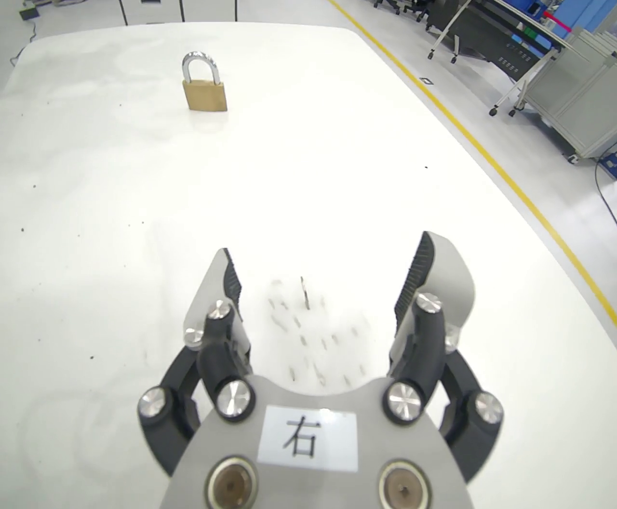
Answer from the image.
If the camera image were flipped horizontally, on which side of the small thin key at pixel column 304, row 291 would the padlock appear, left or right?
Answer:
right
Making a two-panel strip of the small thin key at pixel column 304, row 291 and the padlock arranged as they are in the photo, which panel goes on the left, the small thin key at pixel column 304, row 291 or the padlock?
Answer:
the padlock
